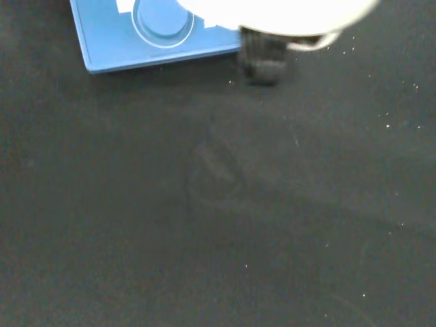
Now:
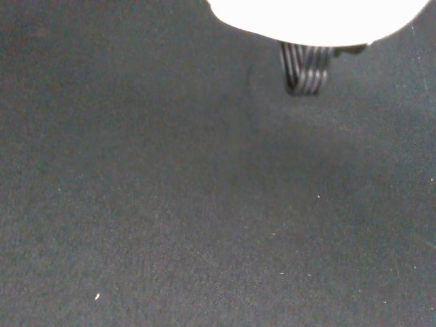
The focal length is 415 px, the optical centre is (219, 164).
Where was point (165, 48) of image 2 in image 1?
[124, 167]
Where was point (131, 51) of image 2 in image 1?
[98, 171]
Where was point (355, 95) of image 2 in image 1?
[263, 190]
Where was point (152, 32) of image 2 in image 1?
[114, 157]
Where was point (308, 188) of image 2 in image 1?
[237, 261]
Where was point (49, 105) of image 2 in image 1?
[35, 216]
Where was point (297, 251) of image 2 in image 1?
[233, 313]
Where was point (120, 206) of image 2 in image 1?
[92, 290]
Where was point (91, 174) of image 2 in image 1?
[68, 267]
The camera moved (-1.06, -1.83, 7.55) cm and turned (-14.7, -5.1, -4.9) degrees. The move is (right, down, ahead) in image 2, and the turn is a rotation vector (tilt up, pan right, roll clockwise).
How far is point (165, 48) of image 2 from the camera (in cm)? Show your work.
Same point in image 1: (124, 167)
Lens distortion: small
Corrected for the turn = (124, 167) rotated by (14.7, 5.1, 4.9) degrees = (165, 52)
Parallax in y = 52 - 48 = 4 px, too small to triangulate
Estimated depth ≈ 21.1 cm
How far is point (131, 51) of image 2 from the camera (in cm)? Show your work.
Same point in image 1: (98, 171)
Lens distortion: small
Corrected for the turn = (98, 171) rotated by (14.7, 5.1, 4.9) degrees = (139, 55)
Parallax in x = 139 - 131 = 8 px, too small to triangulate
Estimated depth ≈ 21.0 cm
